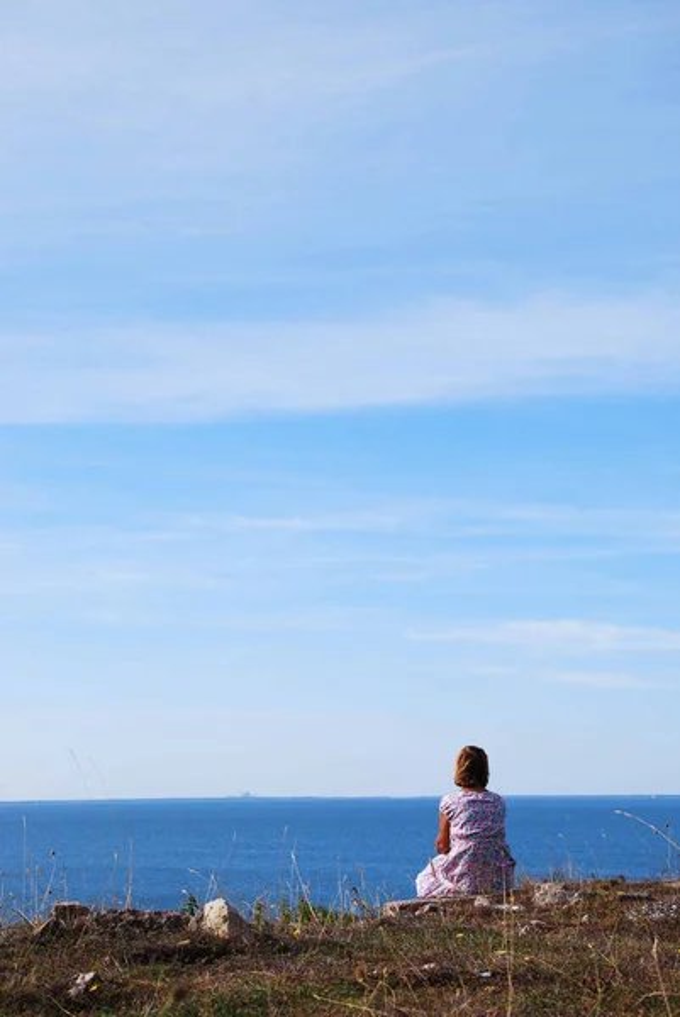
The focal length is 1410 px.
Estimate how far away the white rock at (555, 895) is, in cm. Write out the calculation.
Endpoints: (532, 898), (579, 894)
Actual size ≈ 35.9 cm
Size in the image = sqrt((579 - 532)^2 + (898 - 894)^2) = 47 px
Depth = focal length * actual size / size in the image = 1410 * 35.9 / 47 = 1077.0 cm
